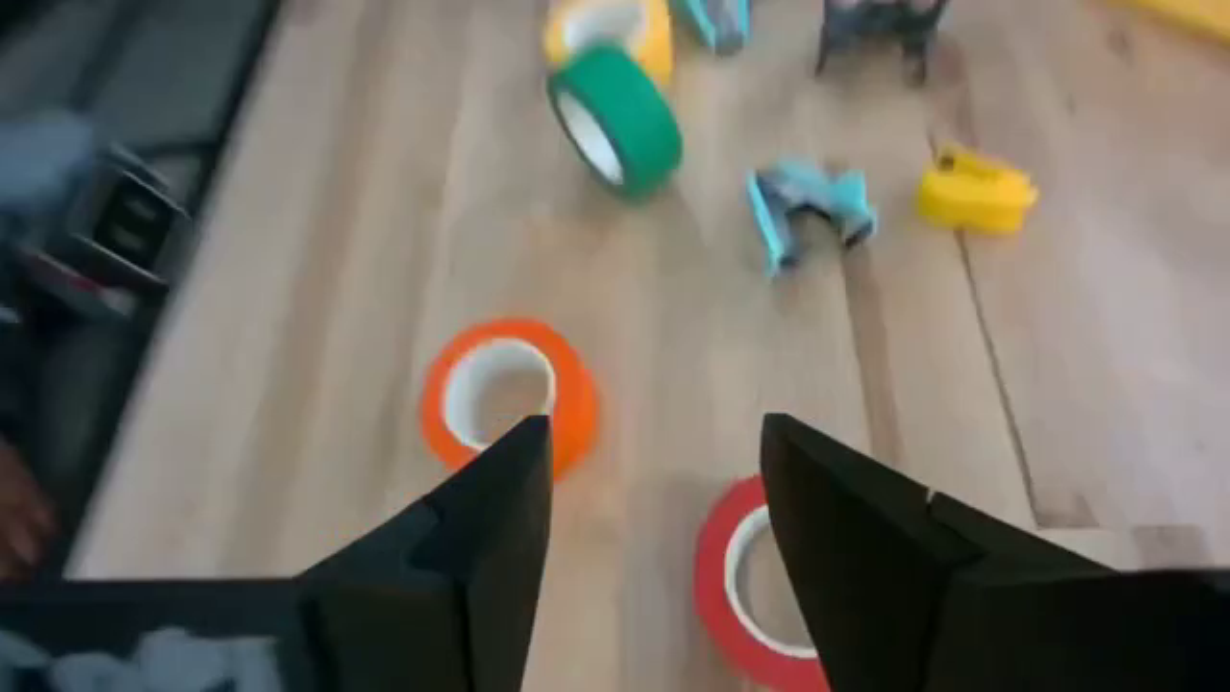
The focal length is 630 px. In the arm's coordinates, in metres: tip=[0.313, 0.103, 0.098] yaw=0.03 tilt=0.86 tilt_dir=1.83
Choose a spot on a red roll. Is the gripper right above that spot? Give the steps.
Red roll: pixel (758, 575)
Where the gripper would land: (724, 539)
Gap right in the image: about 0.008 m
Gap up in the image: about -0.008 m
Image right, in the arm's axes = (cos(yaw), sin(yaw)) = (cos(0.03), sin(0.03)) = (1.000, 0.030)
Image up, in the arm's axes = (-sin(yaw), cos(yaw)) = (-0.030, 1.000)
Move = gap right * image right + gap up * image up = 0.008 * (1.000, 0.030) + (-0.008) * (-0.030, 1.000) = (0.008, -0.008) m
Target = tip + move = (0.313, 0.103) + (0.008, -0.008) = (0.321, 0.095) m
Distance to move = sqrt(0.008^2 + (-0.008)^2) = 0.011 m
Lined up (within 0.02 m)? 0.011 < 0.02, so yes
